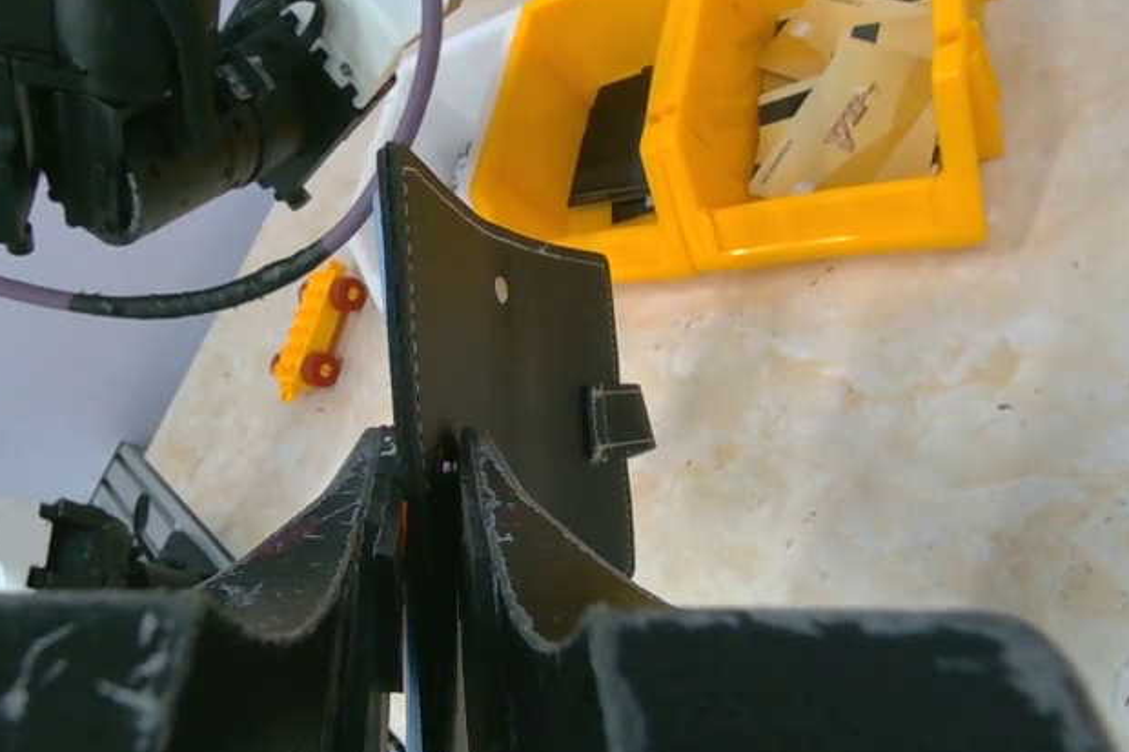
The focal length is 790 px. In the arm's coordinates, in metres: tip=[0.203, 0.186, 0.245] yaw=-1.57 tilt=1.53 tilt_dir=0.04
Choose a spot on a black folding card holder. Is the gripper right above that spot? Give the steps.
Black folding card holder: at (507, 337)
Spot straight below the gripper: (861, 671)
Error right in the image: about 0.007 m, after correcting for the viewing angle (in raw pixels, the point is left of the landing spot)
Error up in the image: about 0.030 m
Image right, in the arm's axes = (cos(yaw), sin(yaw)) = (cos(-1.57), sin(-1.57)) = (0.001, -1.000)
Image up, in the arm's axes = (-sin(yaw), cos(yaw)) = (1.000, 0.001)
Move = error right * image right + error up * image up = 0.007 * (0.001, -1.000) + 0.030 * (1.000, 0.001) = (0.030, -0.007) m
Target = tip + move = (0.203, 0.186) + (0.030, -0.007) = (0.233, 0.179) m
Distance to move = sqrt(0.030^2 + (-0.007)^2) = 0.031 m
Lined up (within 0.02 m)? 0.031 >= 0.02, so no
